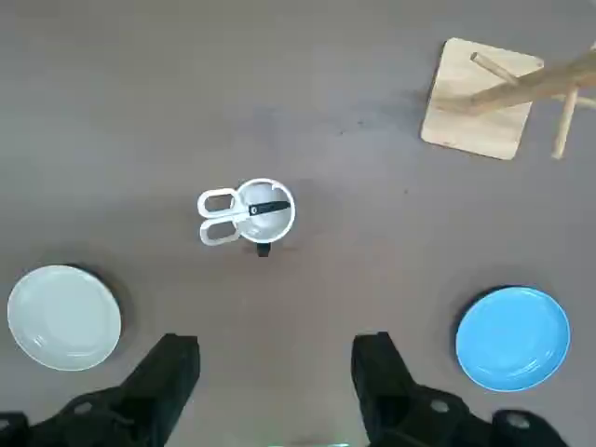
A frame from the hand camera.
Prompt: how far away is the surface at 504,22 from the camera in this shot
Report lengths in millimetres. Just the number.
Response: 556

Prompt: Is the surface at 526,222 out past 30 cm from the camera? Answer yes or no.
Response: yes

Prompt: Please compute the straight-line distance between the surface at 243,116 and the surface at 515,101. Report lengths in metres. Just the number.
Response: 0.394

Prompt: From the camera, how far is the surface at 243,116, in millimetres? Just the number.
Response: 587

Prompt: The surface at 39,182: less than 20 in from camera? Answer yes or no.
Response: no

